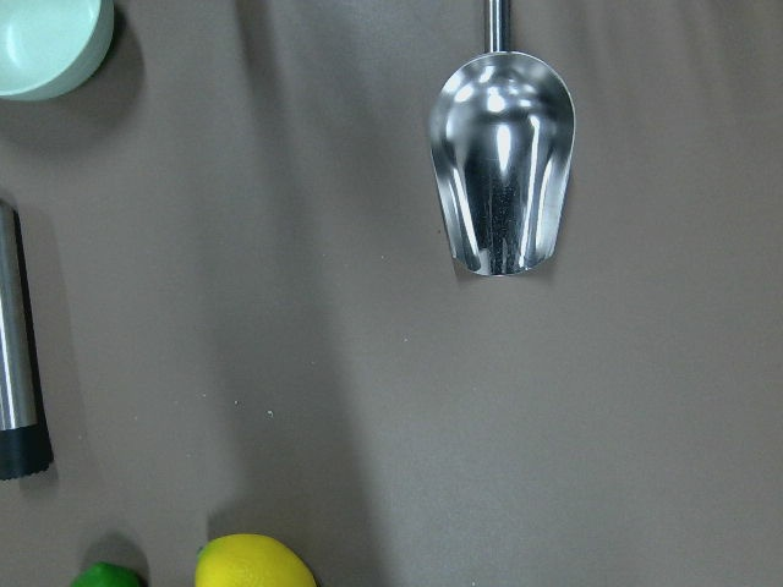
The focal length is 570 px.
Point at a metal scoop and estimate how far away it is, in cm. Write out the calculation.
Pixel: (502, 119)
Edges: (431, 137), (573, 137)
Apparent span = 573 - 431 = 142 px
Physical span: about 9.4 cm
Depth = focal length * physical span / apparent span = 570 * 9.4 / 142 = 37.7 cm
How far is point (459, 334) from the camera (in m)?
0.413
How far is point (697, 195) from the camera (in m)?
0.405
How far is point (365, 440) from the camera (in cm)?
41.4
